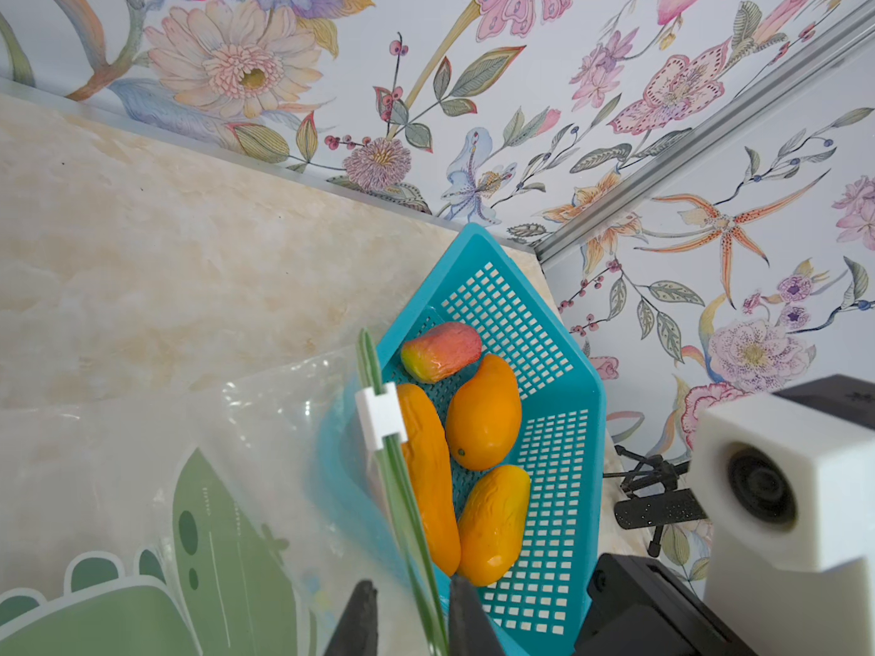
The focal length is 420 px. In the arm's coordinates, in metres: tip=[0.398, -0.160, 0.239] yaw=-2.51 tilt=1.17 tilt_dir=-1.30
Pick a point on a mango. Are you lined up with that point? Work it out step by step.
Mango: pixel (448, 348)
Going straight down, the gripper lands at: (415, 604)
Gap right in the picture ≈ 0.193 m
Gap up in the picture ≈ 0.250 m
Picture right, in the arm's axes = (cos(yaw), sin(yaw)) = (cos(-2.51), sin(-2.51)) = (-0.807, -0.590)
Picture up, in the arm's axes = (-sin(yaw), cos(yaw)) = (0.590, -0.807)
Move = gap right · picture right + gap up · picture up = 0.193 · (-0.807, -0.590) + 0.250 · (0.590, -0.807) = (-0.008, -0.316) m
New position = tip + move = (0.398, -0.160) + (-0.008, -0.316) = (0.390, -0.476) m
Distance to move = √((-0.008)² + (-0.316)²) = 0.316 m
Lined up (within 0.02 m)? 0.316 ≥ 0.02, so no
